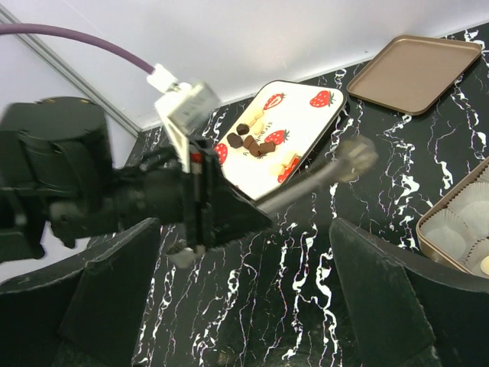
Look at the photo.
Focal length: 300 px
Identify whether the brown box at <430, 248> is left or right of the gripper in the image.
right
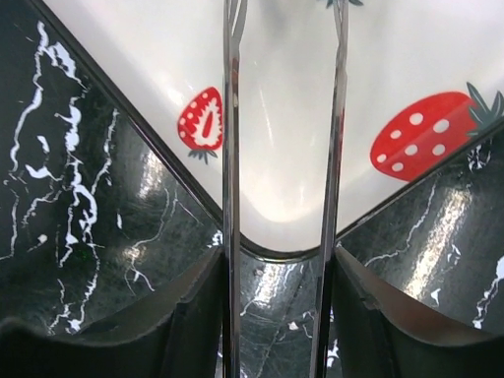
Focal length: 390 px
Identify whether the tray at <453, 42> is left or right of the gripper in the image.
right
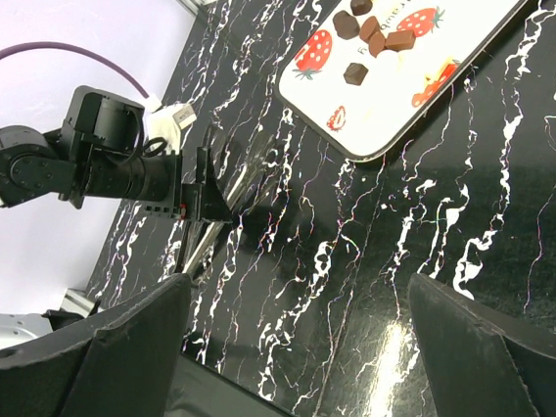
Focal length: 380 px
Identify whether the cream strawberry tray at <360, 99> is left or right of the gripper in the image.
right
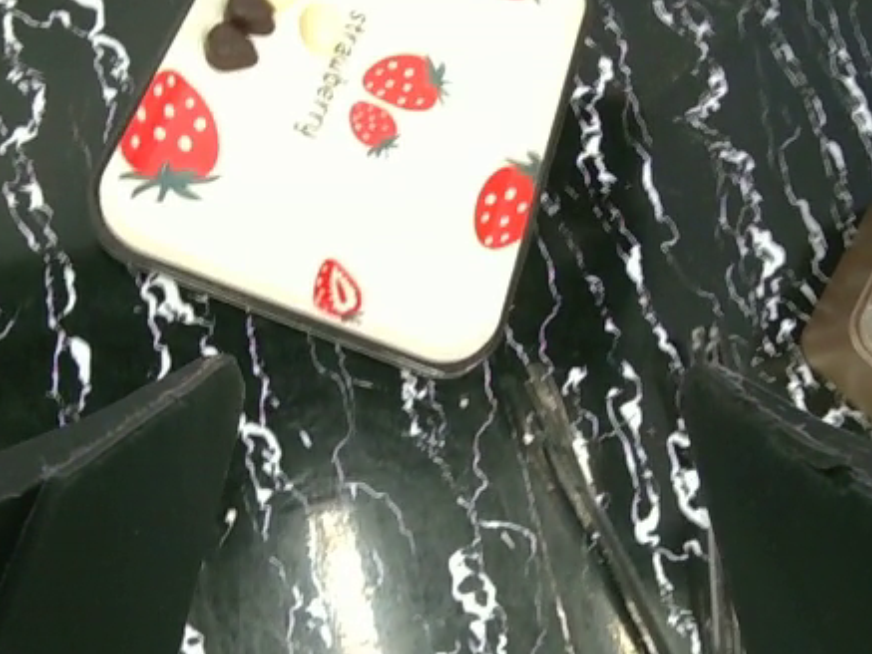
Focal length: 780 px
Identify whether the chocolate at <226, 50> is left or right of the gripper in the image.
left
